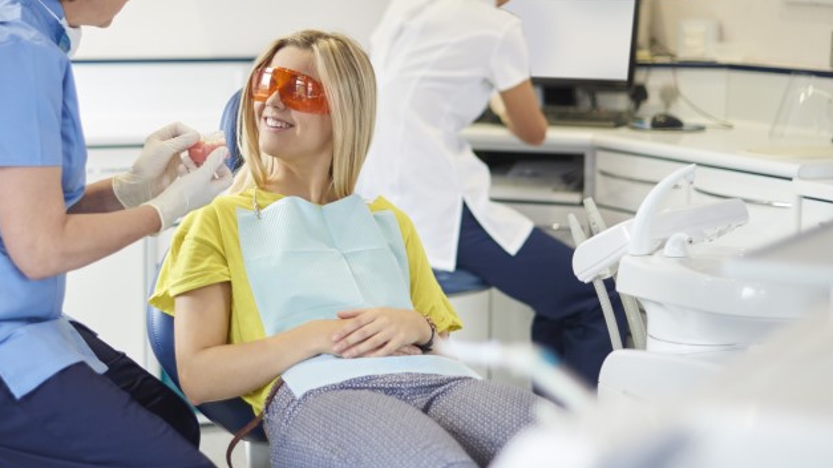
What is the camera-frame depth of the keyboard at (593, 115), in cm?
421.9
